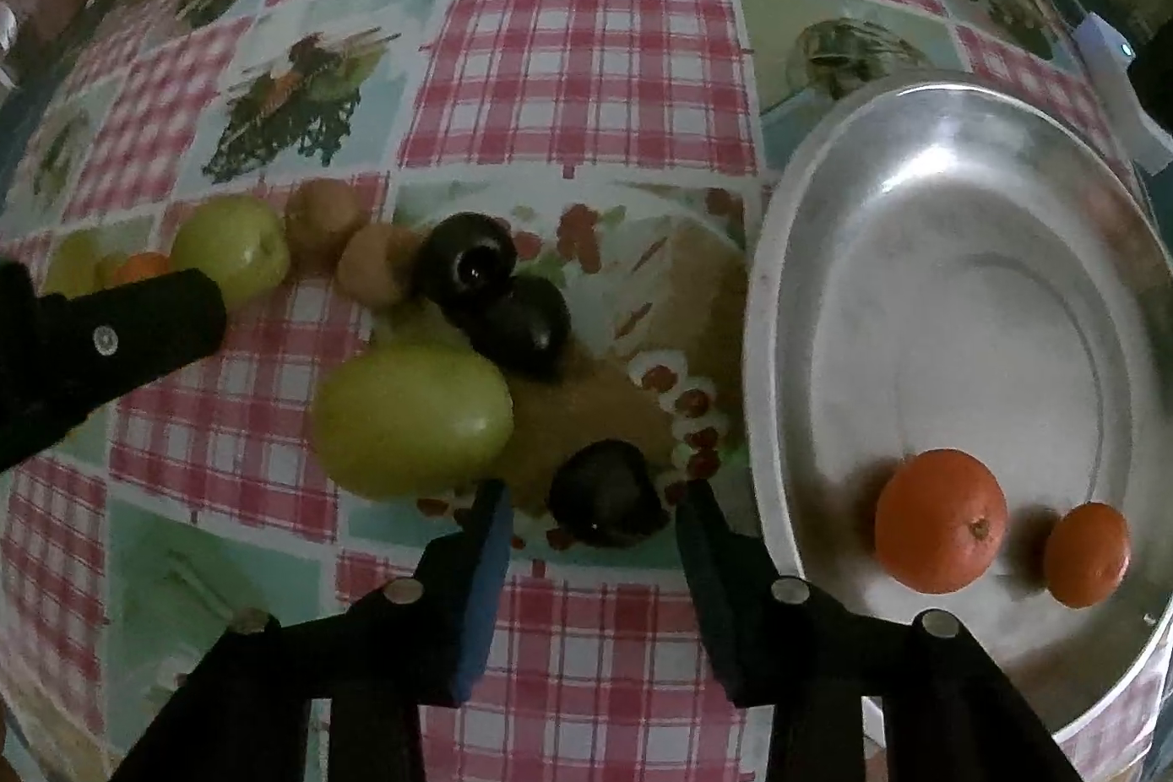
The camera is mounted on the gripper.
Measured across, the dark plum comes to 2.6 centimetres.
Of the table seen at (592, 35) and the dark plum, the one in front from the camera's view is the dark plum.
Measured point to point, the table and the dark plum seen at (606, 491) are 16.2 centimetres apart.
